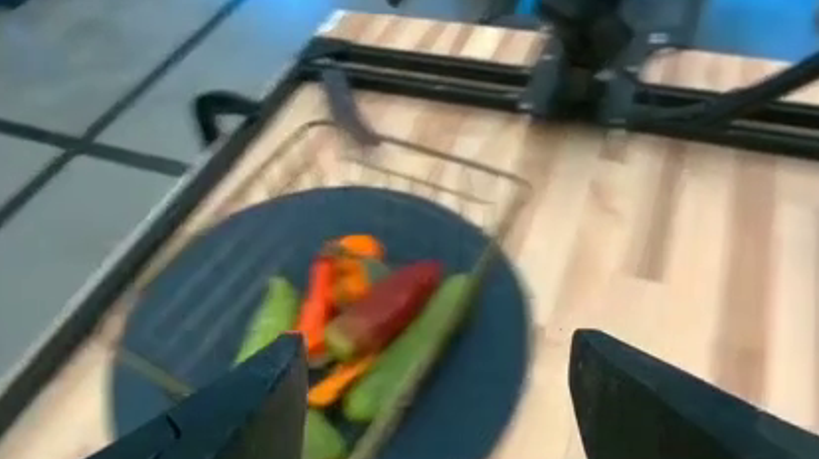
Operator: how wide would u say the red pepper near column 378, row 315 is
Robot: 4.2 centimetres
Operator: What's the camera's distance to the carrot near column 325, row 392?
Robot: 51.6 centimetres
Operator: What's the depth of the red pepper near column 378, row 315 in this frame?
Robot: 52.9 centimetres
